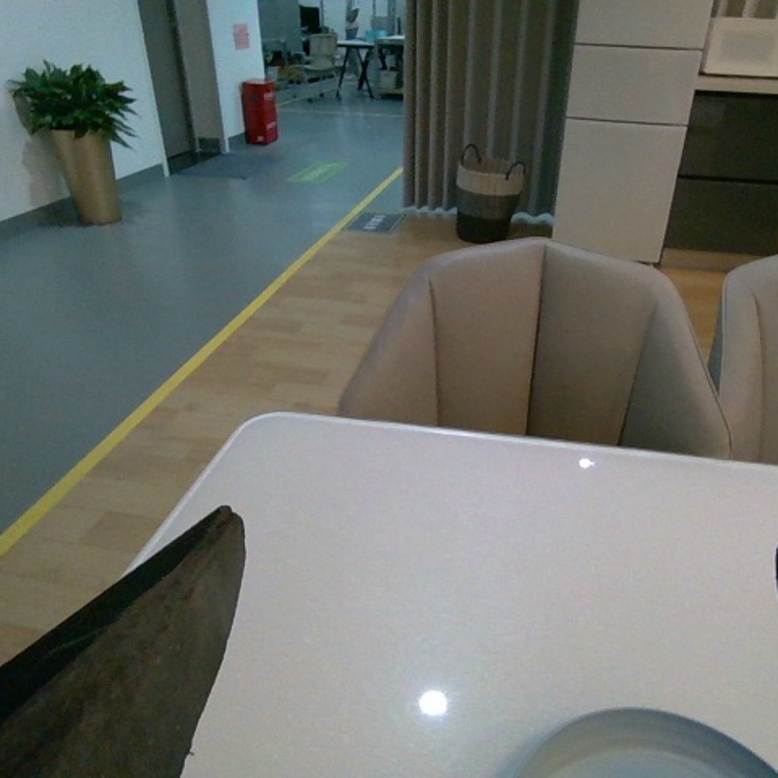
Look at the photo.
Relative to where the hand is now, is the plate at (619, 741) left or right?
right
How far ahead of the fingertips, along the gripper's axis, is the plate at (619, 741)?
18.2 centimeters
